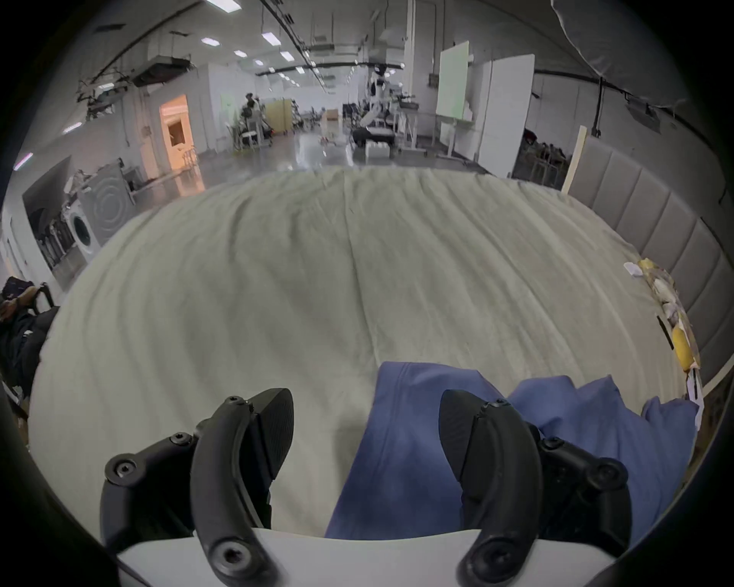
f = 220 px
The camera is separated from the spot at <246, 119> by 136 inches.
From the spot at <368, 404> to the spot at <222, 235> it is 11 inches.
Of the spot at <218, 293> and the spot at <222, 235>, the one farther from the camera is the spot at <222, 235>.
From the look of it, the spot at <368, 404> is 5 inches from the camera.
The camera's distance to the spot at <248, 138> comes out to 138 inches.
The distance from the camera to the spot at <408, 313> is 7 inches.
